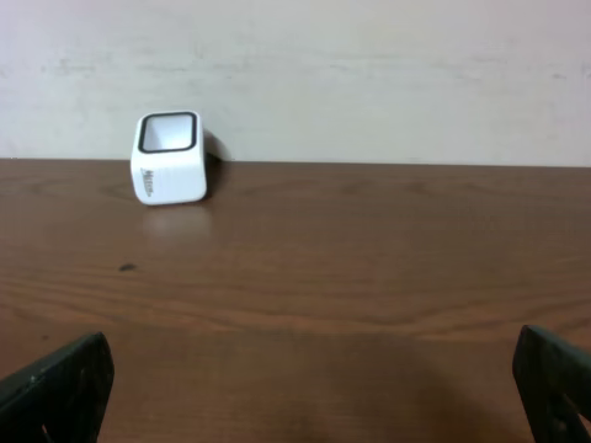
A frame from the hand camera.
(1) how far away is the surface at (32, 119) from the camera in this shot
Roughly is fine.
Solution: 25 in
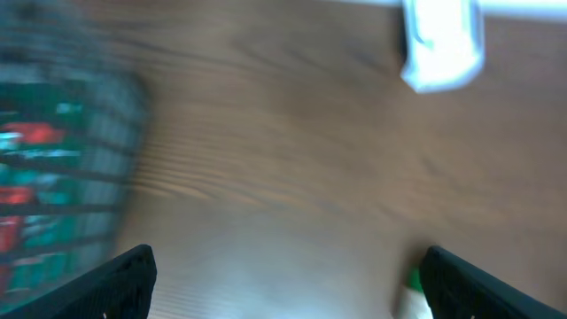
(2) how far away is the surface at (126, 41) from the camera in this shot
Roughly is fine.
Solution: 18 in
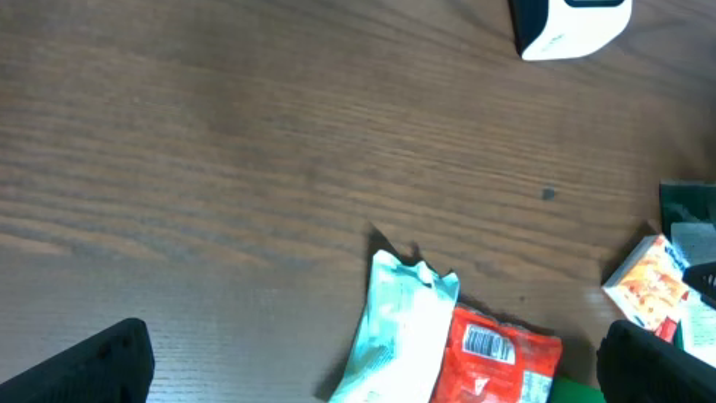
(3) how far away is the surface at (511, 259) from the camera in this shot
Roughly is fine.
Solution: 16 in
